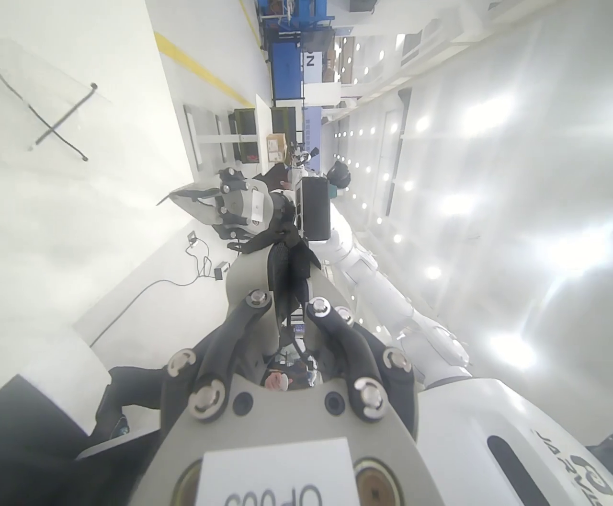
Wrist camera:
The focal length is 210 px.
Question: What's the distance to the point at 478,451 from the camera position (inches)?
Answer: 10.8 inches

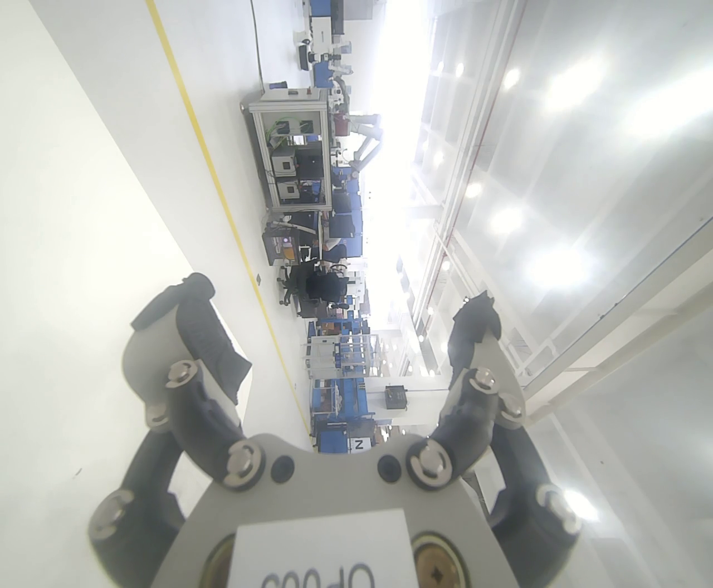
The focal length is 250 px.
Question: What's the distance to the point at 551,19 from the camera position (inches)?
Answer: 130.0 inches

